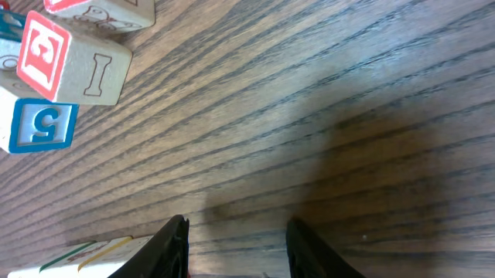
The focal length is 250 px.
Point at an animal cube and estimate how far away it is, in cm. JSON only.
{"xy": [74, 64], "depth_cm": 10.1}
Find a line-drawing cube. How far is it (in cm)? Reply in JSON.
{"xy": [36, 120], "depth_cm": 12.5}
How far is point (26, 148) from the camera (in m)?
0.127
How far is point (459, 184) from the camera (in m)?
0.076
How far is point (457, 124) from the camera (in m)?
0.075
